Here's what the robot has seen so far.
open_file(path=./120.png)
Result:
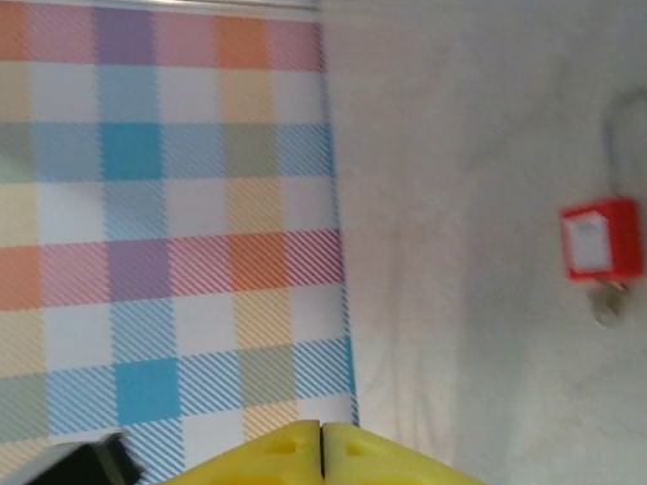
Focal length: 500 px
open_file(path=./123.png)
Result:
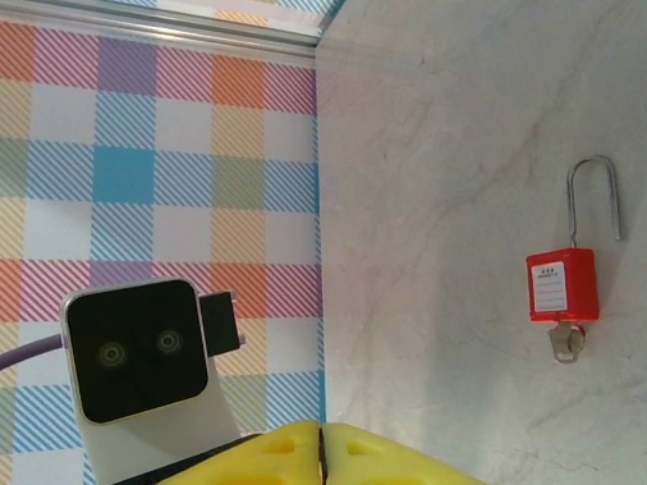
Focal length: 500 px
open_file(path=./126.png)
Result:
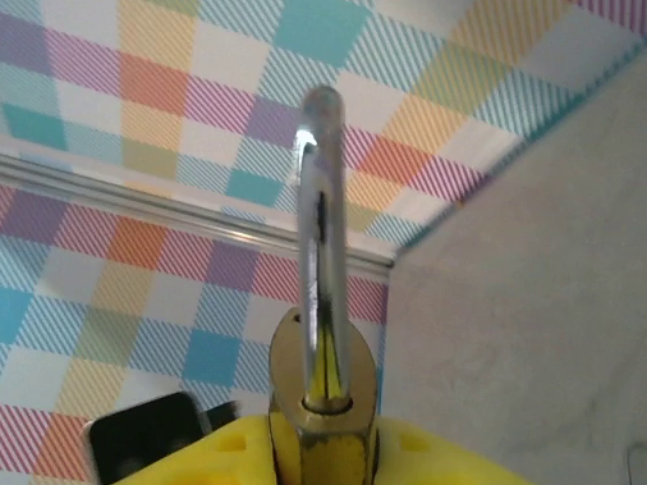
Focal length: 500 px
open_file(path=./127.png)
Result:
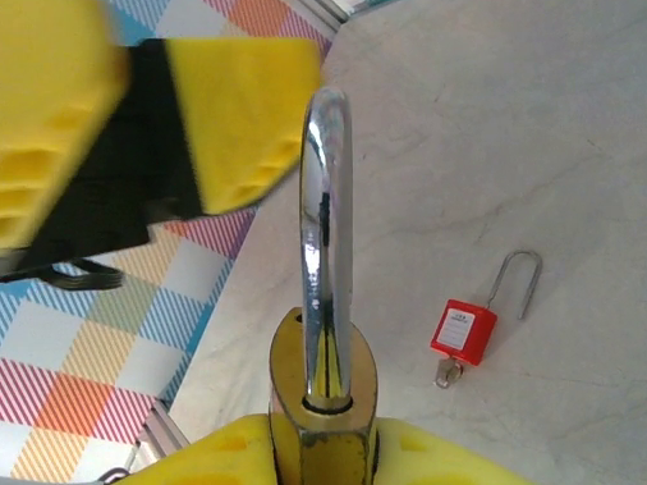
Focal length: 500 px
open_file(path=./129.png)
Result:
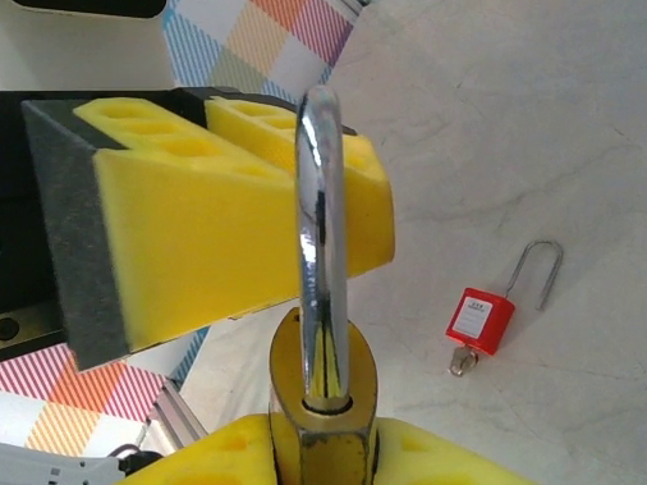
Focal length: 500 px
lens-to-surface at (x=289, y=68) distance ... 0.86m
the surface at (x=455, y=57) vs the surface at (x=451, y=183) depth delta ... 0.08m
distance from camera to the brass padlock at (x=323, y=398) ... 0.07m
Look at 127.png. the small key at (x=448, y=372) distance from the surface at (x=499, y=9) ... 0.41m
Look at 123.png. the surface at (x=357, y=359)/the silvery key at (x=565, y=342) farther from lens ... the surface at (x=357, y=359)
